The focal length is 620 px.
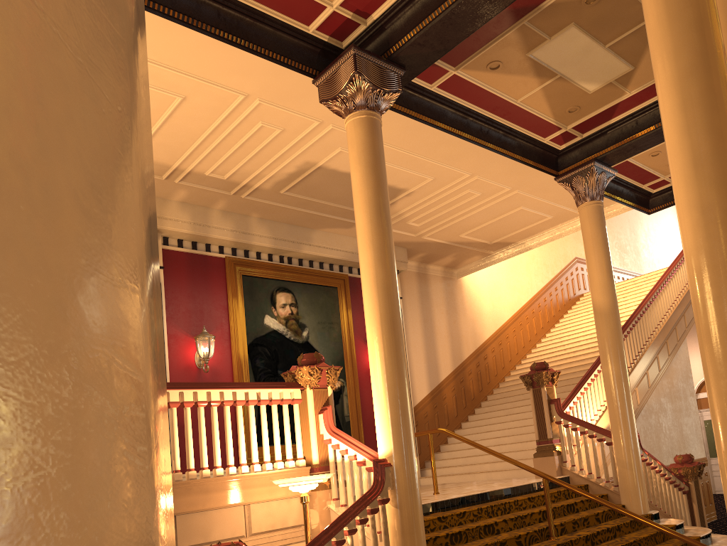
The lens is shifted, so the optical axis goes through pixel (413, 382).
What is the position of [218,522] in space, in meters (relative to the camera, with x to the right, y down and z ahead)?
(-1.76, 1.28, 5.66)

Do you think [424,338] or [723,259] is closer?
[723,259]

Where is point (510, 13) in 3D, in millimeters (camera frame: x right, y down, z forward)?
(909, -3591, 6000)

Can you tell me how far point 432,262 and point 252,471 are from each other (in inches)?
343

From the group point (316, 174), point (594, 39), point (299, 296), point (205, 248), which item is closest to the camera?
point (594, 39)

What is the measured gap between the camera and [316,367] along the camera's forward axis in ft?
21.2

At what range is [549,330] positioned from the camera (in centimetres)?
1687

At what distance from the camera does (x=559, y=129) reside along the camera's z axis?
8.35m

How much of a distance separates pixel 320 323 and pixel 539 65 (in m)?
5.88

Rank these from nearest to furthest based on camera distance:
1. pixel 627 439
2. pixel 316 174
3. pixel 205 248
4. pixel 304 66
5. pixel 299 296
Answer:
pixel 304 66 < pixel 627 439 < pixel 316 174 < pixel 205 248 < pixel 299 296

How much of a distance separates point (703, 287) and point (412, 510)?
322 centimetres

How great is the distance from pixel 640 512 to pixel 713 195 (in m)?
6.15

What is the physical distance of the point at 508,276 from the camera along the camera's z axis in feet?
52.4

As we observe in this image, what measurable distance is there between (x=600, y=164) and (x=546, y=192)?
1.93 metres

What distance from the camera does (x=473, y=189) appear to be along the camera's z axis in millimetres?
10180

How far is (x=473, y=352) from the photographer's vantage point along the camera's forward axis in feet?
47.6

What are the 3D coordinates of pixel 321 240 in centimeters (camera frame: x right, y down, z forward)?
(-166, -256, 1112)

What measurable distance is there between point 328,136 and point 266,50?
2.31 metres

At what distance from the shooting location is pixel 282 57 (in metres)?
5.87

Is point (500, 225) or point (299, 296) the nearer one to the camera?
point (299, 296)

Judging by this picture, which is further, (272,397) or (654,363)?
(654,363)

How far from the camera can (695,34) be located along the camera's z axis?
123 inches

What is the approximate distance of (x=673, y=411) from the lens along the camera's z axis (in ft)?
41.6
